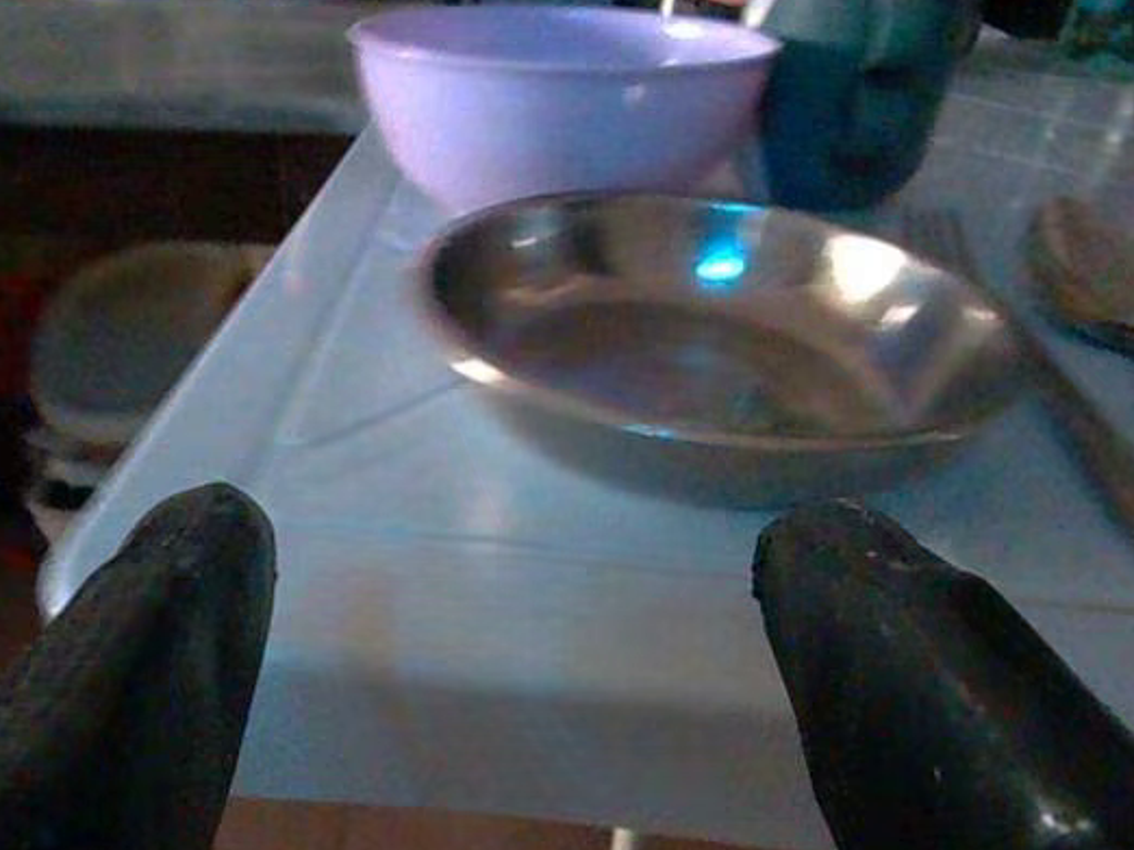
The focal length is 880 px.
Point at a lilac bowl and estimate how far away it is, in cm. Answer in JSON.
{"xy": [557, 103], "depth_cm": 24.1}
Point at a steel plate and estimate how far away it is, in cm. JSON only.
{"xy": [720, 342], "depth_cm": 23.9}
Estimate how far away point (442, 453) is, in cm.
19.7
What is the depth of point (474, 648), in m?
0.147
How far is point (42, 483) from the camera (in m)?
0.918
